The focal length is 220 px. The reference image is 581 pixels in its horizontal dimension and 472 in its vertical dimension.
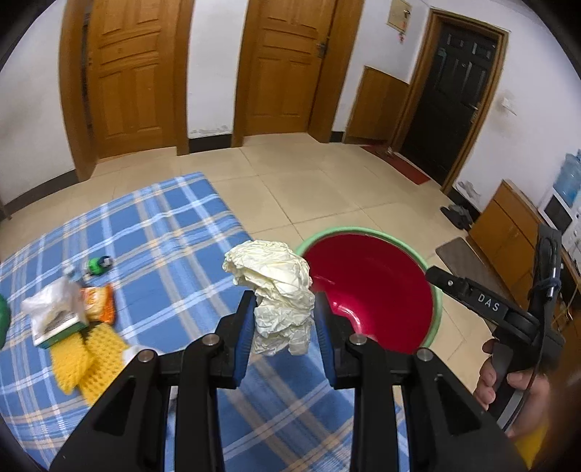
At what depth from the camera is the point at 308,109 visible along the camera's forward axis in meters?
1.997

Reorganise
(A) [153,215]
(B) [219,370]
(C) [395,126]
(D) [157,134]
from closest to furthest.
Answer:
(B) [219,370]
(A) [153,215]
(D) [157,134]
(C) [395,126]

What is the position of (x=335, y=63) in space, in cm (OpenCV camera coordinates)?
(43.3, -159.3, 151.1)

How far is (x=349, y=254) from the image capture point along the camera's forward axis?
403 mm

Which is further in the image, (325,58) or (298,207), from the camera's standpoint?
(325,58)

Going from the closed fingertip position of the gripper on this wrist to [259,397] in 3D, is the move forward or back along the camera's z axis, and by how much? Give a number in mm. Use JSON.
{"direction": "forward", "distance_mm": 32}

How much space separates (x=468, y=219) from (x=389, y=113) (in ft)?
4.708

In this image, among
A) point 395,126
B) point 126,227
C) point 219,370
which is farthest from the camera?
point 395,126

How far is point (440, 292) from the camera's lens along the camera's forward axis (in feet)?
0.925

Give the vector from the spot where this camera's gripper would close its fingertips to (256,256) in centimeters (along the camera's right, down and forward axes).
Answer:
(-1.7, -2.6, -0.8)

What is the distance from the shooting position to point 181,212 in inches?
12.17

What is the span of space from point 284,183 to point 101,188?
4.343ft

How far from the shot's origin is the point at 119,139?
52.67 inches

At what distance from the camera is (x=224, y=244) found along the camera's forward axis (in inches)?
10.99

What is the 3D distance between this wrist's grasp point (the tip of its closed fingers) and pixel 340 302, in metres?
0.423

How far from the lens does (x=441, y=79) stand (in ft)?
4.968

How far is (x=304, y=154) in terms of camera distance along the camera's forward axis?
1790mm

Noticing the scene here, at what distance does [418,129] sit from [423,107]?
292 millimetres

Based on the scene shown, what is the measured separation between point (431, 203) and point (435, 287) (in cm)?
174.7

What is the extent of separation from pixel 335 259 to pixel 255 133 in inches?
73.68

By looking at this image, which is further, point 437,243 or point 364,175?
point 364,175

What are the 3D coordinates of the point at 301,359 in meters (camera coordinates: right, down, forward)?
(0.013, 0.115, 0.193)

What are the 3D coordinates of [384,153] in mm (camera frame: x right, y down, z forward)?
(1093, -985, 2221)

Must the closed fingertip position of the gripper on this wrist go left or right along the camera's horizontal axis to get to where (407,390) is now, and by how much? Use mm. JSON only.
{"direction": "right", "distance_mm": 42}

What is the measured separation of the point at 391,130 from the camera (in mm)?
2245

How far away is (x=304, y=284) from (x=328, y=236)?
0.800 feet

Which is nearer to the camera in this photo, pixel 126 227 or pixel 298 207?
pixel 126 227
